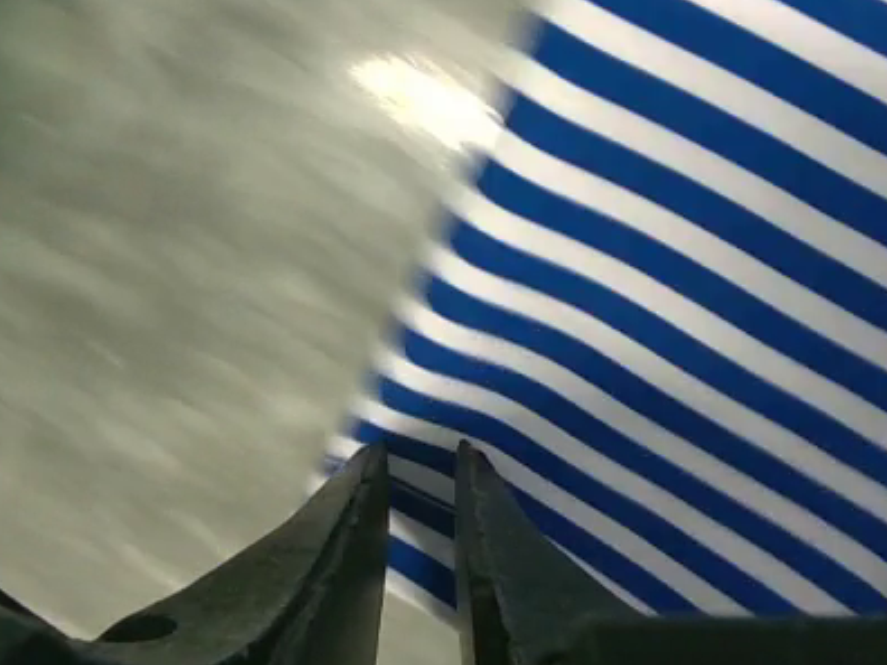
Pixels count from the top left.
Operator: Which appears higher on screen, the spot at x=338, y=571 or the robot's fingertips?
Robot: the robot's fingertips
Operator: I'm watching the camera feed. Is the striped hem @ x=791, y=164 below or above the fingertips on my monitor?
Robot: above
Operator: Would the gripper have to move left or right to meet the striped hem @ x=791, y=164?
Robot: right
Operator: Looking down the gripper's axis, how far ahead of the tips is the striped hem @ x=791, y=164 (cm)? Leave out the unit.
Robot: 1.5
